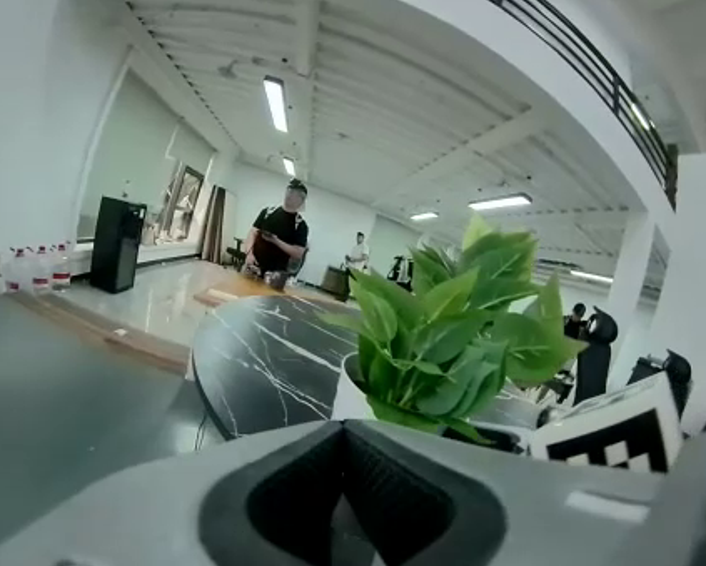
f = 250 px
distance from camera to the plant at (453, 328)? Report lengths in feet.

0.6 feet

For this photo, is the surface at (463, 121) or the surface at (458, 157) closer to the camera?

the surface at (463, 121)

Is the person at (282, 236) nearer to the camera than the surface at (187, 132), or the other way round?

the person at (282, 236)

